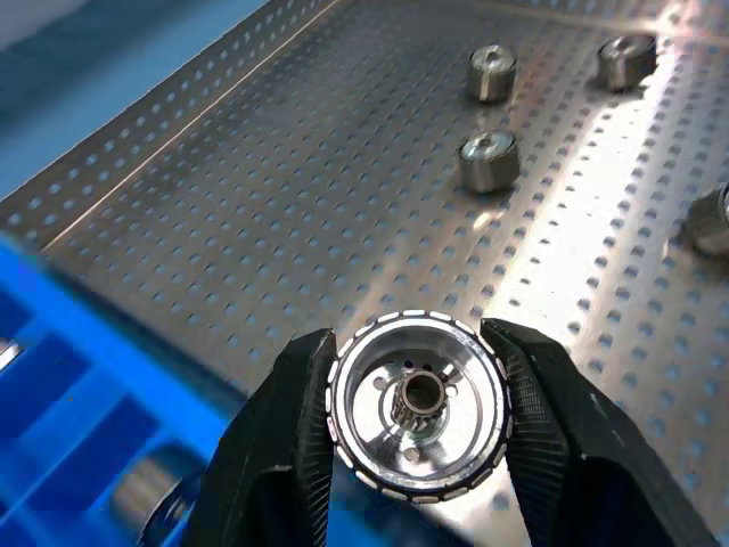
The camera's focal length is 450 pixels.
point (215,255) depth (from camera) (m): 0.277
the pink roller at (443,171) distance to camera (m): not in view
line length point (443,92) to point (611,408) (m): 0.314
roller position in the image: (418,403)
